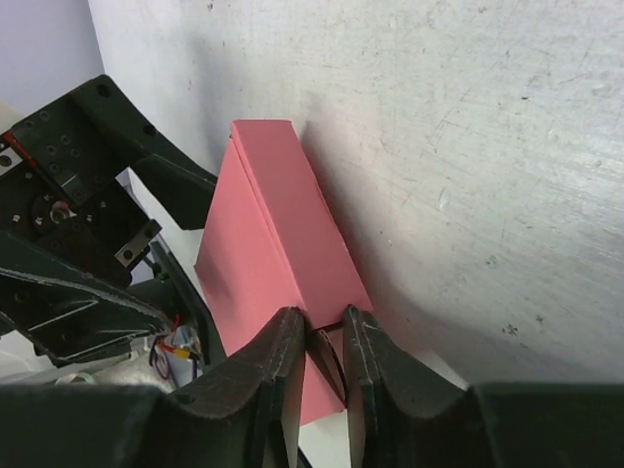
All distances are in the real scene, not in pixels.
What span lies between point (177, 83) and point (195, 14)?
0.255 feet

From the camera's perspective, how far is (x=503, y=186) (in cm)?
10.3

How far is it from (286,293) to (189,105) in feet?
0.687

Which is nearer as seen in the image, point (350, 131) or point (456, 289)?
point (456, 289)

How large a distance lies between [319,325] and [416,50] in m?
0.082

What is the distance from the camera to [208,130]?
11.40 inches

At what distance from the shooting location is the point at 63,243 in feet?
0.786

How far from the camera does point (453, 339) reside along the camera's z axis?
5.17 inches

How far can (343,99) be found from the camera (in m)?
0.151

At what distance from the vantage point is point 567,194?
0.089 metres

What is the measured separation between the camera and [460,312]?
0.413 feet

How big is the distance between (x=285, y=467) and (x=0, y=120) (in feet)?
0.818

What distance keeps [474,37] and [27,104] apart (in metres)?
0.715

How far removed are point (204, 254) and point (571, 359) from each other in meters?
0.182

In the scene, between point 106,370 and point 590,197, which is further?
point 106,370

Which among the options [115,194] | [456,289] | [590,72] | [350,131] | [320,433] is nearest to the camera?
[590,72]

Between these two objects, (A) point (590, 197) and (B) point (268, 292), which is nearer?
(A) point (590, 197)

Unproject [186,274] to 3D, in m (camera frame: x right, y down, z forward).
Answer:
(-0.144, 0.047, 0.518)

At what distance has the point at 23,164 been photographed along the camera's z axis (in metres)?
0.238

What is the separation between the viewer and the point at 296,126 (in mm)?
185

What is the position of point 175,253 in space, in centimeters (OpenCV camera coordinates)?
(-15.9, 2.3, 52.9)

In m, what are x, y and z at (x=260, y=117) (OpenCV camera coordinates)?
(-0.024, -0.055, 0.215)

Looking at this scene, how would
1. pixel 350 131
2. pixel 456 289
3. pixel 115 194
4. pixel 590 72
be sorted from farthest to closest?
1. pixel 115 194
2. pixel 350 131
3. pixel 456 289
4. pixel 590 72
